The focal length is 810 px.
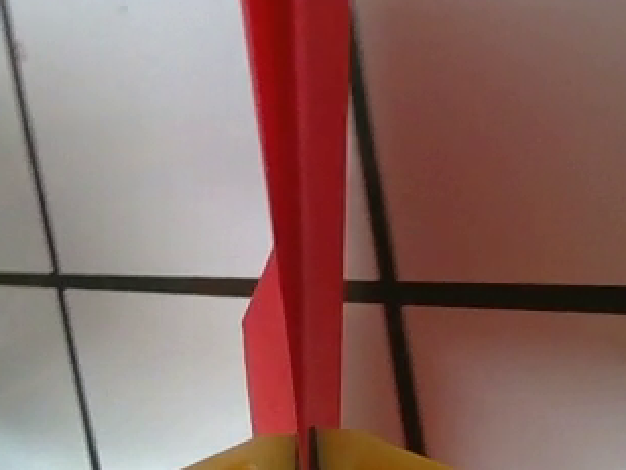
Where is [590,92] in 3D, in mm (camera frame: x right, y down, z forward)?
(36, -19, 104)

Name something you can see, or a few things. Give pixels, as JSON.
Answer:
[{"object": "folded red paper", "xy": [301, 131]}]

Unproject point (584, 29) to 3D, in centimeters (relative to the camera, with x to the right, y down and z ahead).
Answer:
(3.5, -2.6, 10.3)

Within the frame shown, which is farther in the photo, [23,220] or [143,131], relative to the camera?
[23,220]

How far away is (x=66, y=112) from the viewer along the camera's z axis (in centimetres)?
18.0

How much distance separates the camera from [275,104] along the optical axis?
0.340 feet

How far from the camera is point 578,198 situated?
4.28 inches

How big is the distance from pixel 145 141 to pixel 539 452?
9.5 centimetres

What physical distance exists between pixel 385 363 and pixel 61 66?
0.10m

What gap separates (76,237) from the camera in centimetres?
18.9

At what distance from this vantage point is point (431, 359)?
0.13 meters

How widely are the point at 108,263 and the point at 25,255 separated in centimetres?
3.6

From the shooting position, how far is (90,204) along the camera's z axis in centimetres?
18.1

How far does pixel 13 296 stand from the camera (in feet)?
0.70

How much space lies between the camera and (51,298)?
0.661ft

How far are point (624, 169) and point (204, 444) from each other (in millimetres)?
109

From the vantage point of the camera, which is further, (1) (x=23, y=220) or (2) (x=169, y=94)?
(1) (x=23, y=220)

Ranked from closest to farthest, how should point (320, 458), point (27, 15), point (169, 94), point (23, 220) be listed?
point (320, 458)
point (169, 94)
point (27, 15)
point (23, 220)
